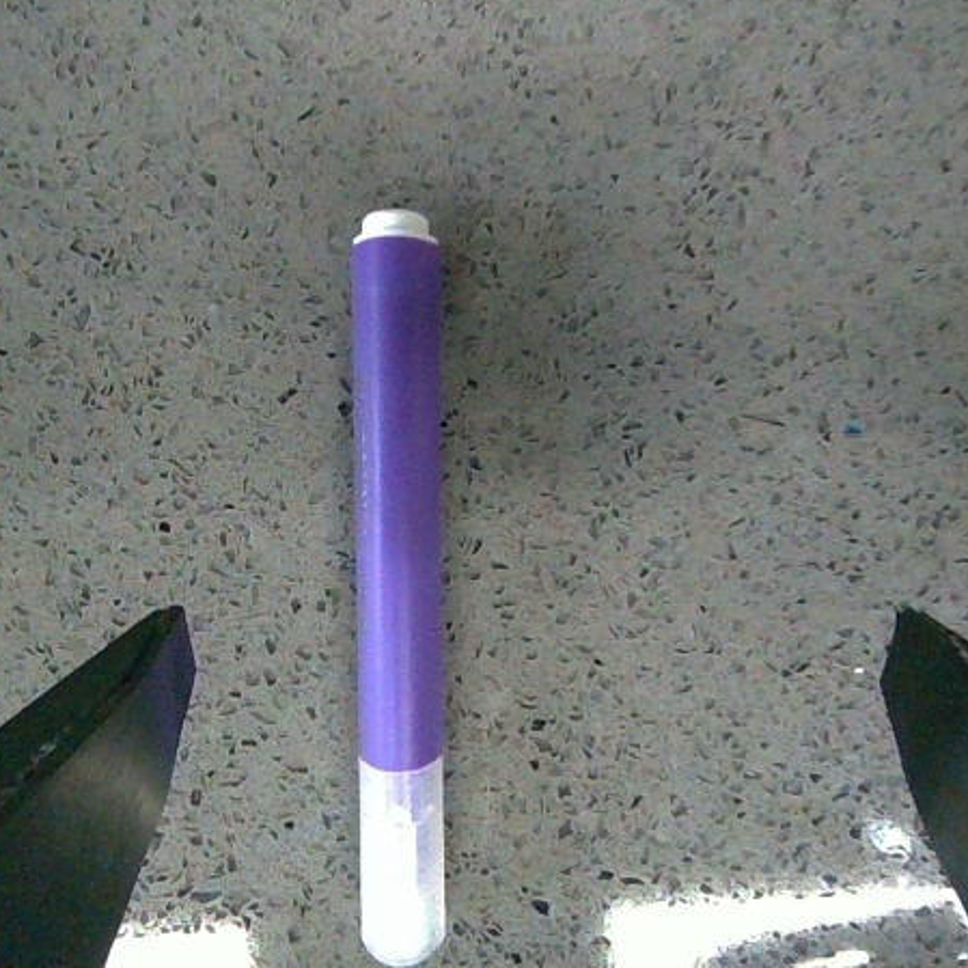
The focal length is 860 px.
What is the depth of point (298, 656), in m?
0.162
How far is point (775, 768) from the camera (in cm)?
16.3
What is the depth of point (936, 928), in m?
0.164
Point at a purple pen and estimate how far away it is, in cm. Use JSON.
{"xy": [397, 266], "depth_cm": 14.7}
